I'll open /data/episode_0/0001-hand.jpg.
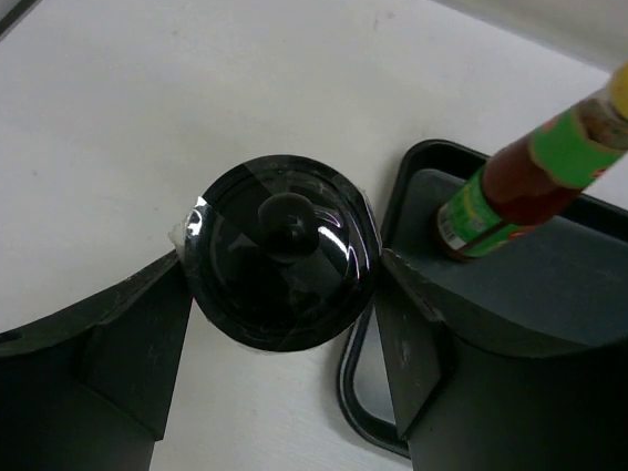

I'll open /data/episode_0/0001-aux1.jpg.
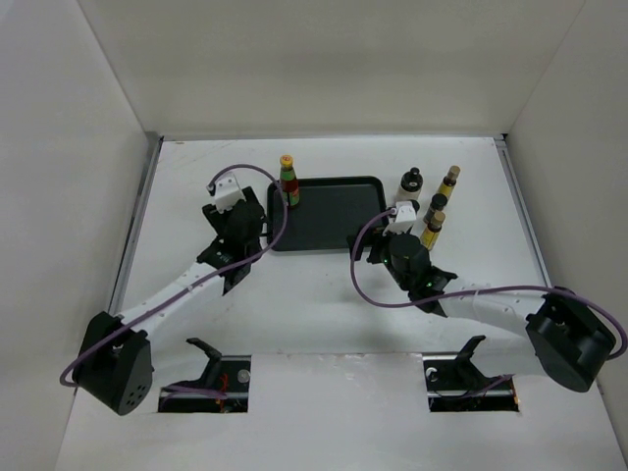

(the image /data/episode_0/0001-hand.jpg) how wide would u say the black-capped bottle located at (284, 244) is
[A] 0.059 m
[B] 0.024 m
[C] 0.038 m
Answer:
[A] 0.059 m
